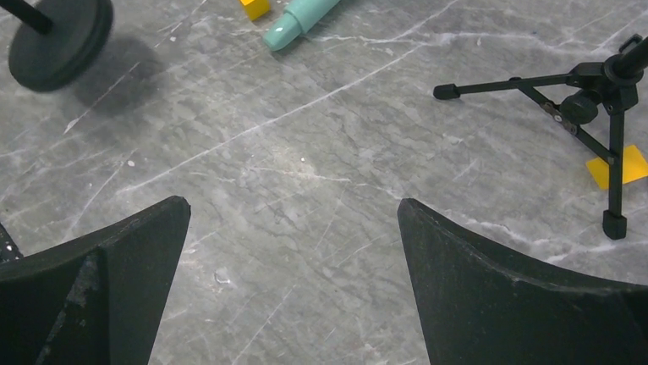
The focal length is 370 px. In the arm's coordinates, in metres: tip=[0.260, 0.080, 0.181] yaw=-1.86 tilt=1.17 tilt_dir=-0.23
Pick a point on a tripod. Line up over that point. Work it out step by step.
Tripod: at (605, 80)
Spot straight below the gripper: (326, 242)
Error right in the picture ~ 0.191 m
Error up in the picture ~ 0.094 m
Picture right, in the arm's axes = (cos(yaw), sin(yaw)) = (cos(-1.86), sin(-1.86)) = (-0.285, -0.958)
Picture up, in the arm's axes = (-sin(yaw), cos(yaw)) = (0.958, -0.285)
Move = error right * picture right + error up * picture up = 0.191 * (-0.285, -0.958) + 0.094 * (0.958, -0.285) = (0.036, -0.210) m
Goal = tip + move = (0.260, 0.080) + (0.036, -0.210) = (0.296, -0.130) m
Distance to move = sqrt(0.036**2 + (-0.210)**2) = 0.213 m
Already lined up (within 0.02 m)? 0.213 >= 0.02, so no
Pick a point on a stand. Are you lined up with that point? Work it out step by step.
Stand: at (64, 30)
Spot straight below the gripper: (326, 242)
Error right in the picture ~ -0.222 m
Error up in the picture ~ 0.177 m
Picture right, in the arm's axes = (cos(yaw), sin(yaw)) = (cos(-1.86), sin(-1.86)) = (-0.285, -0.958)
Picture up, in the arm's axes = (-sin(yaw), cos(yaw)) = (0.958, -0.285)
Move = error right * picture right + error up * picture up = -0.222 * (-0.285, -0.958) + 0.177 * (0.958, -0.285) = (0.233, 0.162) m
Goal = tip + move = (0.260, 0.080) + (0.233, 0.162) = (0.493, 0.242) m
Distance to move = sqrt(0.233**2 + 0.162**2) = 0.284 m
Lined up (within 0.02 m)? 0.284 >= 0.02, so no
